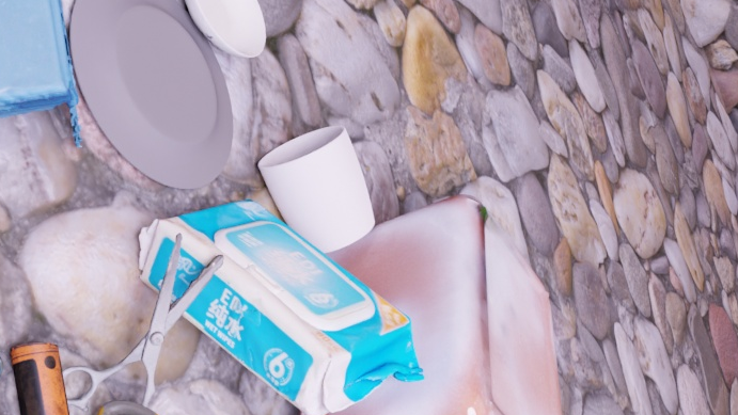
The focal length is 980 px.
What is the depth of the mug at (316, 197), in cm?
86.4
